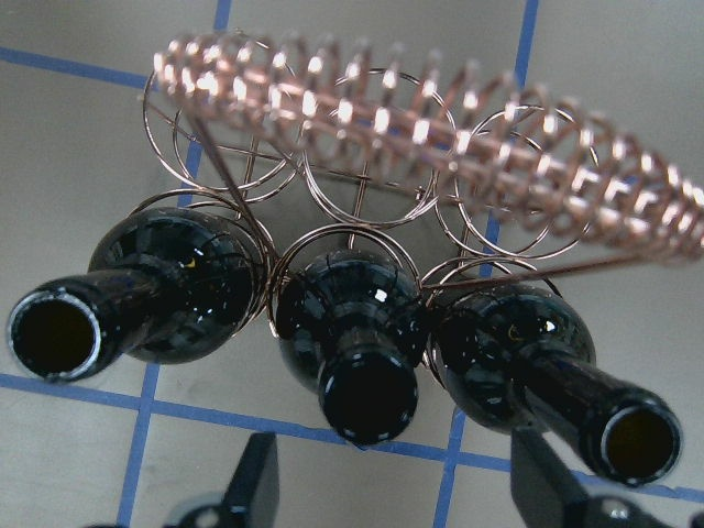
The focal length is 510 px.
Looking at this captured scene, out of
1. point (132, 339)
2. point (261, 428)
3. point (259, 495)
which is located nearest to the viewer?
point (259, 495)

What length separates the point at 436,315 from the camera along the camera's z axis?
281 mm

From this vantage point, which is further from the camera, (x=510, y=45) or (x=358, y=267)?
(x=510, y=45)

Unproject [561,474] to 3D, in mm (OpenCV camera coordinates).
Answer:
(49, 52, 122)

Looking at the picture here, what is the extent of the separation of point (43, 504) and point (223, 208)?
260mm

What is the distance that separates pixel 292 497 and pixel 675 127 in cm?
42.0

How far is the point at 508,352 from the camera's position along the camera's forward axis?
0.221 m

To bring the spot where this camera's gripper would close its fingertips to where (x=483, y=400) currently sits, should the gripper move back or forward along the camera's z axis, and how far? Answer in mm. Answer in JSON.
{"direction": "forward", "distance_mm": 72}

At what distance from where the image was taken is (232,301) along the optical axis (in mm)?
226

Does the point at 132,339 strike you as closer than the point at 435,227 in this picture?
Yes

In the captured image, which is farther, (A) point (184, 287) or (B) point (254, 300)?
(B) point (254, 300)

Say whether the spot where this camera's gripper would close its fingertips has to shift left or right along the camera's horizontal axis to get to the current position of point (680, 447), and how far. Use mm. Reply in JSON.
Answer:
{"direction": "right", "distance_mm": 80}

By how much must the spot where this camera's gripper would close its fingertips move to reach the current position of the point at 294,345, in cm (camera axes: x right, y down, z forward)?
(-3.9, -2.2, 6.7)

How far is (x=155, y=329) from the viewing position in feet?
0.564

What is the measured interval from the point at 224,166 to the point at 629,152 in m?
0.340

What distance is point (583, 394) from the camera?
16.0cm

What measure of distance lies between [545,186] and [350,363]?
0.079 metres

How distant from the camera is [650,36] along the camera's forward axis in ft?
1.325

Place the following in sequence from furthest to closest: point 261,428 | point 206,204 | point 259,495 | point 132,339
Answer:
1. point 261,428
2. point 206,204
3. point 132,339
4. point 259,495

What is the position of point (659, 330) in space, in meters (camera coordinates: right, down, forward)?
(0.240, 0.056, 0.405)

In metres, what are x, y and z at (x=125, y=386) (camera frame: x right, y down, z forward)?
(-0.175, 0.095, 0.381)

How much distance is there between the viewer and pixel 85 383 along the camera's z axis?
380 millimetres

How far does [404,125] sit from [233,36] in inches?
14.13

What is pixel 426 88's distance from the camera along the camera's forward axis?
0.095 m

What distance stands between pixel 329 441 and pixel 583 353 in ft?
0.756

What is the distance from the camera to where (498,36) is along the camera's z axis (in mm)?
397

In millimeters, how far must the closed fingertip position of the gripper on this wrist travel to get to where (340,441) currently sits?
244
